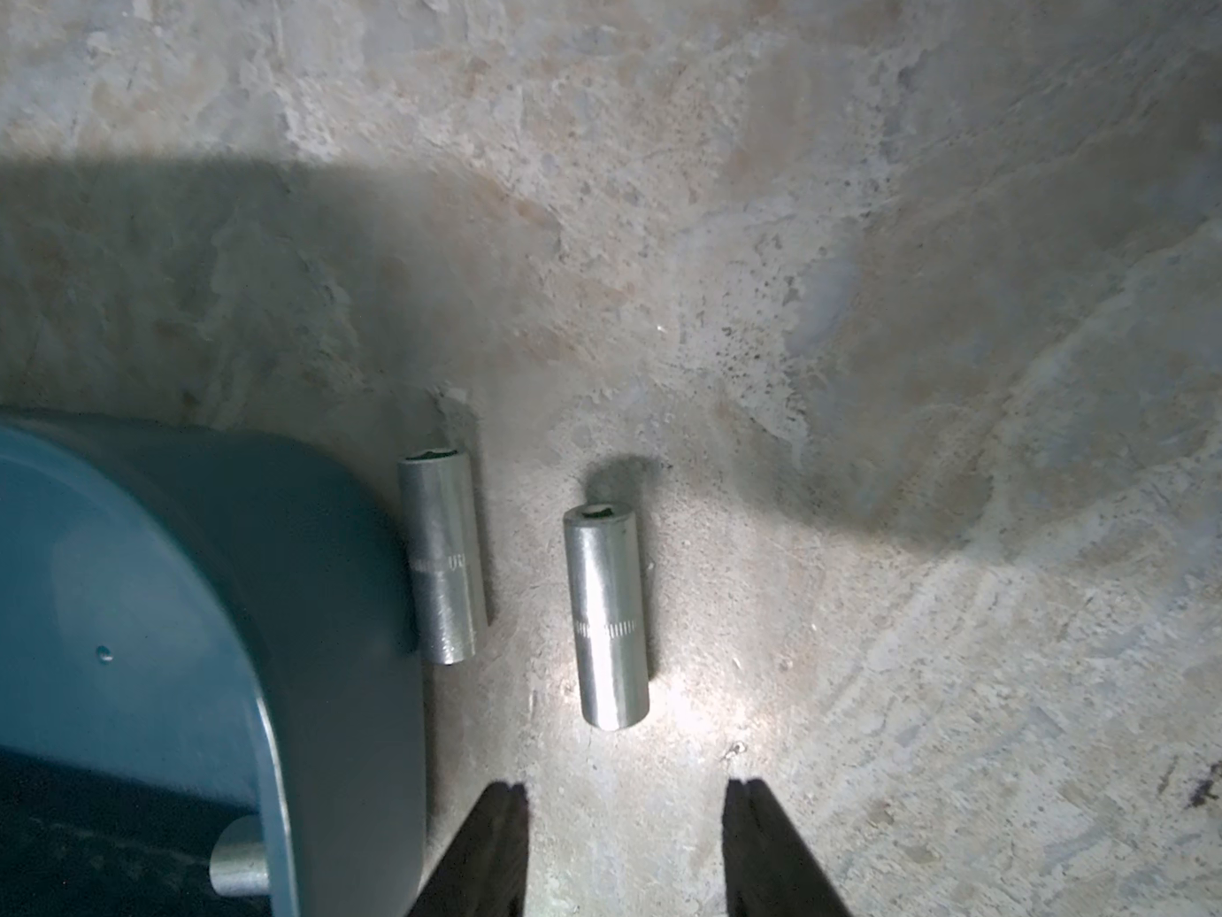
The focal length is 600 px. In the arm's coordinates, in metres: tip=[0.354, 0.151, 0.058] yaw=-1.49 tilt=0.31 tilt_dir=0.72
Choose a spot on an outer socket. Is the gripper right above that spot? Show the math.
Outer socket: at (603, 551)
Spot straight below the gripper: (648, 668)
Error right in the image ≈ -0.009 m
Error up in the image ≈ 0.027 m
Image right, in the arm's axes = (cos(yaw), sin(yaw)) = (cos(-1.49), sin(-1.49)) = (0.081, -0.997)
Image up, in the arm's axes = (-sin(yaw), cos(yaw)) = (0.997, 0.081)
Move = error right × image right + error up × image up = -0.009 × (0.081, -0.997) + 0.027 × (0.997, 0.081) = (0.026, 0.011) m
Target = tip + move = (0.354, 0.151) + (0.026, 0.011) = (0.380, 0.162) m
Distance to move = √(0.026² + 0.011²) = 0.028 m
Lined up (within 0.02 m)? 0.028 ≥ 0.02, so no
